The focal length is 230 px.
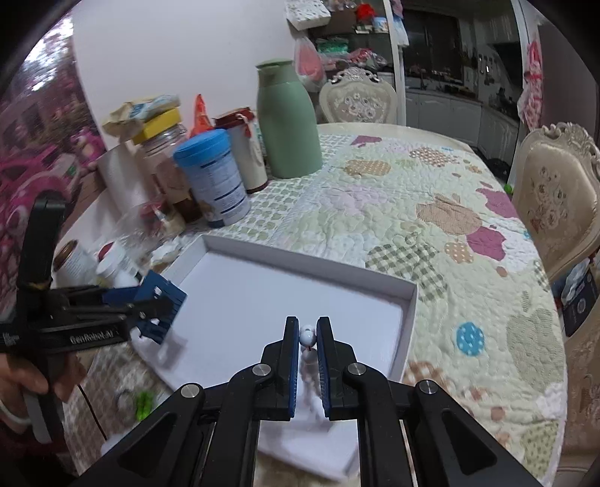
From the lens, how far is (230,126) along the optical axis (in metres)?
0.37

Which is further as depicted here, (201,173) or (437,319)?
(201,173)

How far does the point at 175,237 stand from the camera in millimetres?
404

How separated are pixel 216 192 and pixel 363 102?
1.26 m

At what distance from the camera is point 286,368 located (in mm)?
82

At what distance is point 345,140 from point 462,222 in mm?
469

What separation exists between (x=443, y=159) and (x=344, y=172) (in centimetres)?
29.3

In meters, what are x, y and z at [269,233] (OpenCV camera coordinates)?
(-0.055, -0.054, 0.385)

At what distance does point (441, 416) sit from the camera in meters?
0.05

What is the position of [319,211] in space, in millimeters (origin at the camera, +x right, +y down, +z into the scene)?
(32, -97, 402)

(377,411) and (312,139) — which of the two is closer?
(377,411)

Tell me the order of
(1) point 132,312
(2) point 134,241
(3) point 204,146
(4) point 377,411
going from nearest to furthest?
(4) point 377,411 < (1) point 132,312 < (3) point 204,146 < (2) point 134,241

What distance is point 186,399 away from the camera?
2.36 inches

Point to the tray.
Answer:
(408, 311)

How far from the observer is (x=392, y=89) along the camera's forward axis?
1.03 meters

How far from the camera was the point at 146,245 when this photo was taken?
15.16 inches

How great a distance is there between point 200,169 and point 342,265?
279 millimetres

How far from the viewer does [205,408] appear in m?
0.06
